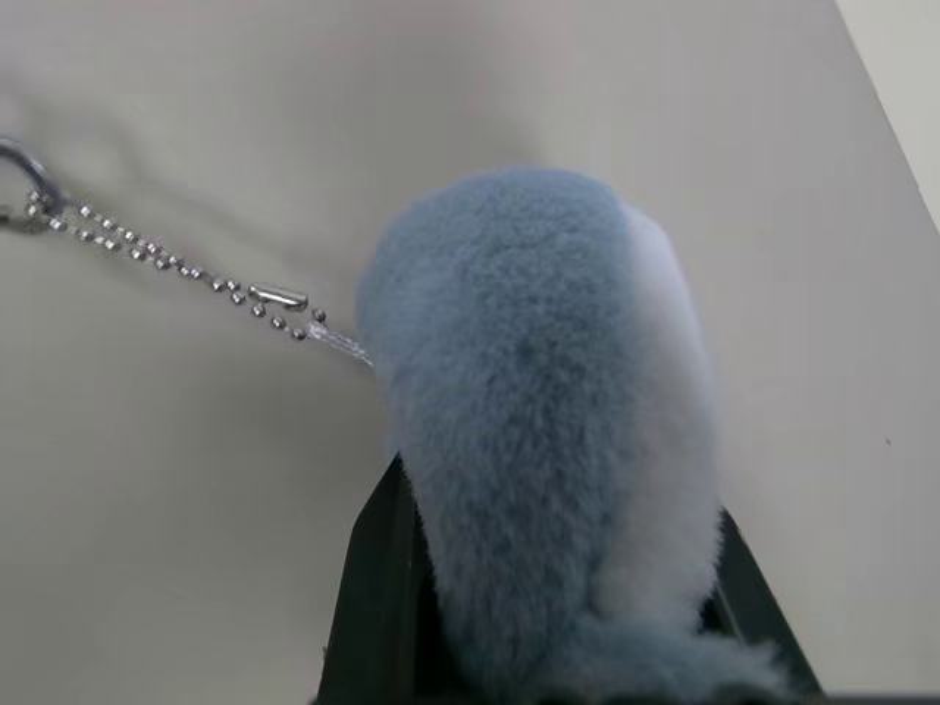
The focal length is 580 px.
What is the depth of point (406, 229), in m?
0.076
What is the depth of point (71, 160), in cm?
10.6
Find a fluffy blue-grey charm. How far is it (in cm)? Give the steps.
Pixel: (544, 413)
Edges: (418, 502), (714, 416)
Apparent size = √((714 - 418)² + (502 - 416)²) = 308 px
True size ≈ 3.4 cm
Distance = focal length · true size / apparent size = 580 · 3.4 / 308 = 6.4 cm
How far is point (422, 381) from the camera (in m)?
0.064
